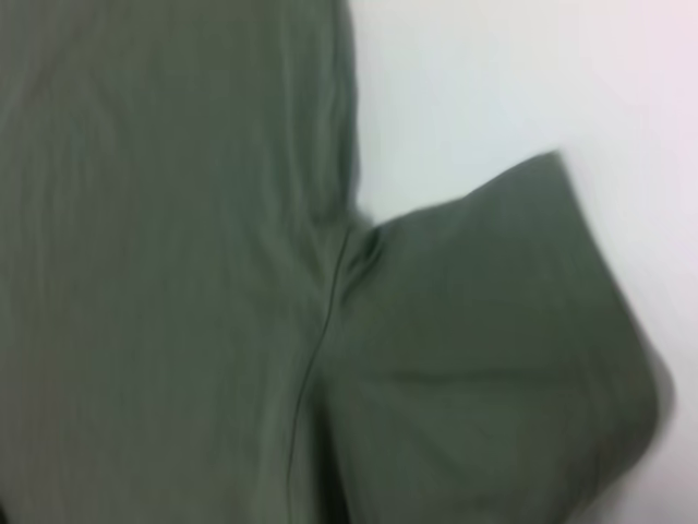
The real-world distance between point <130, 155> and point <430, 154> is approximately 8 inches.
The scene depth at point <130, 155> is 15 inches.
Point <199, 331> appears at a camera distance of 13 inches.
The distance from the camera to point <430, 424> is 9 inches.
Between point <430, 154> and point <641, 99>, the one closer to the camera is point <641, 99>.
Taking depth into account, point <199, 331> and point <641, 99> are 9 inches apart.
